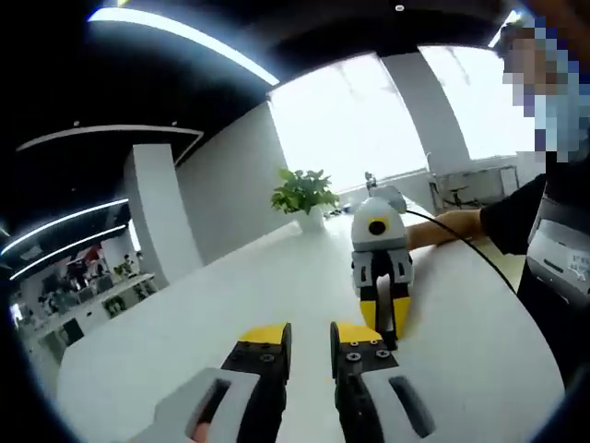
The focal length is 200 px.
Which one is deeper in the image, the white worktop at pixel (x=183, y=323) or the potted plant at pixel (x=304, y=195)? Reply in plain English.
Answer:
The potted plant, I'd say.
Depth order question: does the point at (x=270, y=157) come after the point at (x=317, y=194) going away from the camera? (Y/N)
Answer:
Y
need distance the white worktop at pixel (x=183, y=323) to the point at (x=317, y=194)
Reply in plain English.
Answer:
It's about 0.853 m.
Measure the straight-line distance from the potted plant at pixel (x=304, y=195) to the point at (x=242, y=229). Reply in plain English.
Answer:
Looks like 2.283 m.
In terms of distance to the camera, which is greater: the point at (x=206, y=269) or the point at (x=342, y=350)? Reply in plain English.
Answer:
the point at (x=206, y=269)
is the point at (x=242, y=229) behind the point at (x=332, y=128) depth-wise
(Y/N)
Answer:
Y
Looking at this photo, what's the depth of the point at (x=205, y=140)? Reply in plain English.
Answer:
About 2.900 m from the camera.
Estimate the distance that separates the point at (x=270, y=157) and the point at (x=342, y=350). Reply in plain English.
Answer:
It's about 2.839 m.
